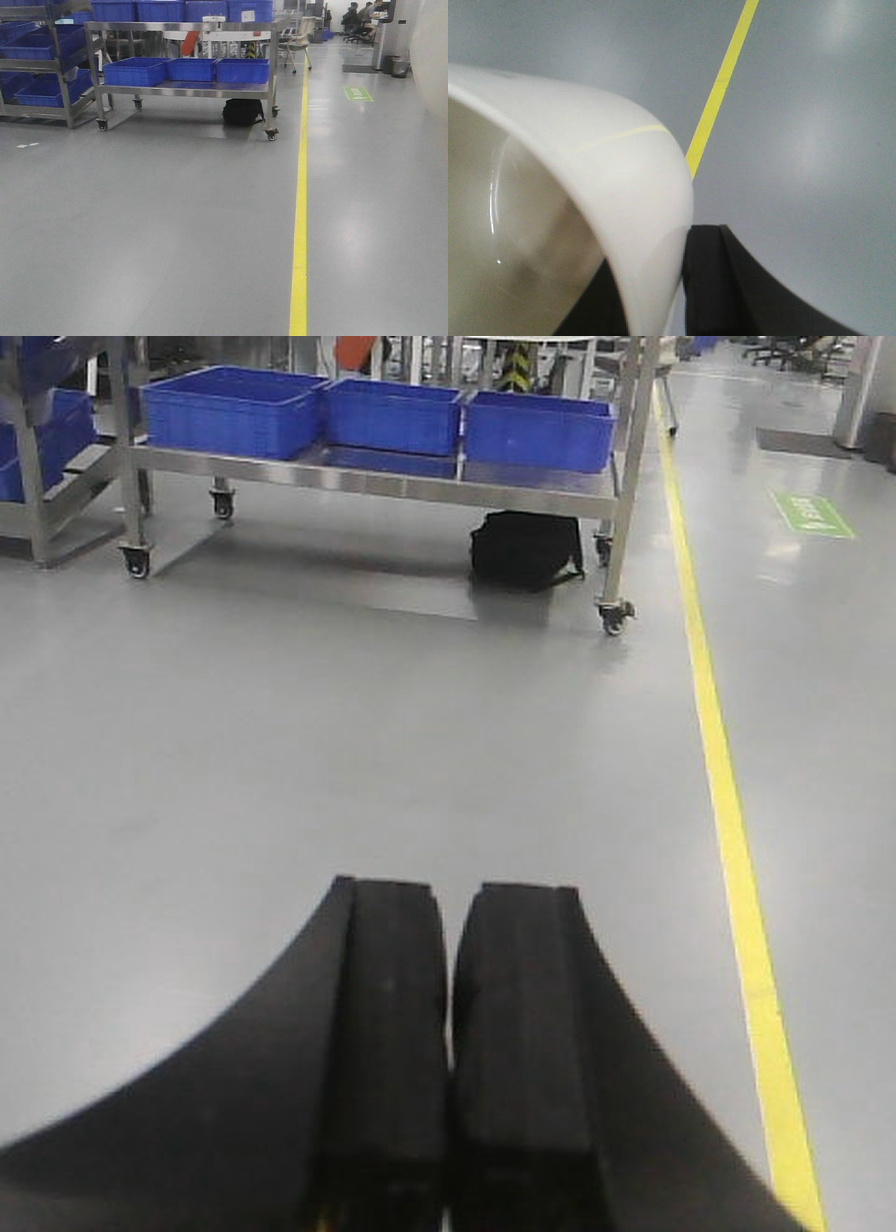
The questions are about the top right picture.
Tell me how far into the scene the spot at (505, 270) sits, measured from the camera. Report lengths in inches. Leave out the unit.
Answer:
6.6
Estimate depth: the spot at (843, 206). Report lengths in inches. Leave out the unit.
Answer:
44.9
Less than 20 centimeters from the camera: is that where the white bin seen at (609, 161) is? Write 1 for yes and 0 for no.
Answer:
1
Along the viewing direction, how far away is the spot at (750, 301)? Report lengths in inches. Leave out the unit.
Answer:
2.9
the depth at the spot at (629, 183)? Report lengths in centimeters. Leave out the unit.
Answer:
9.0
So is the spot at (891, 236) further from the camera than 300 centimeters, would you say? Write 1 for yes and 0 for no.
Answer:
0
